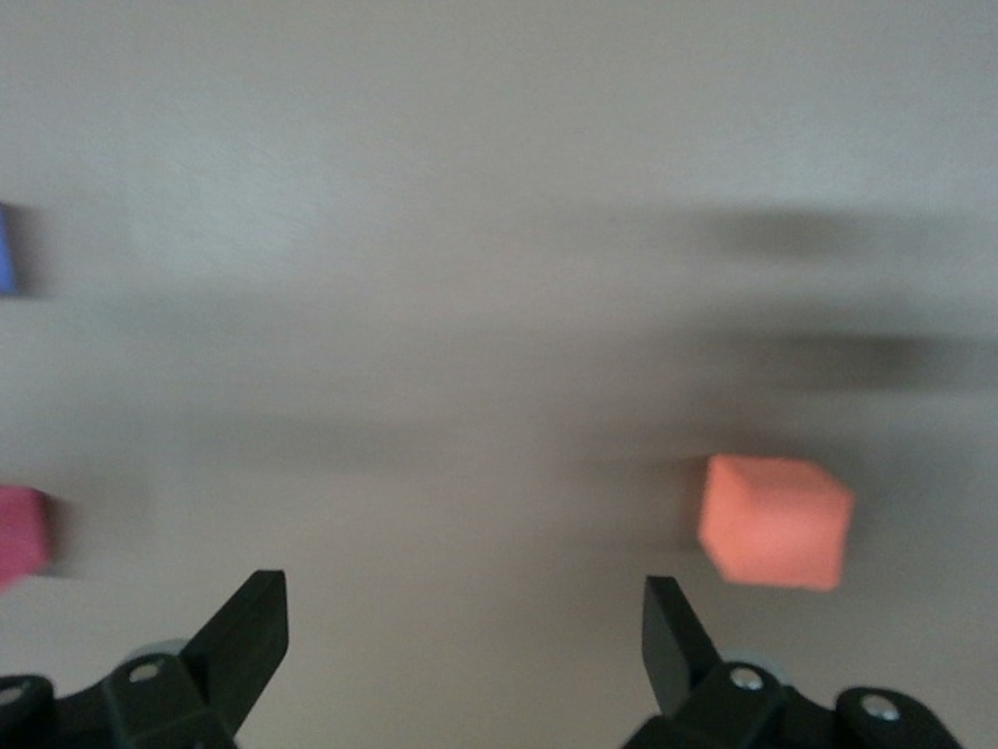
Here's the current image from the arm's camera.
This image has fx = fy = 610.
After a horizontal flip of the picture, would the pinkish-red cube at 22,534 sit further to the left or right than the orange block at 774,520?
Right
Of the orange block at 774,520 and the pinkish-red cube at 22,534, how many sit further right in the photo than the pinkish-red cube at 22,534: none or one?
One
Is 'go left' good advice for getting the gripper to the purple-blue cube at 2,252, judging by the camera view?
Yes
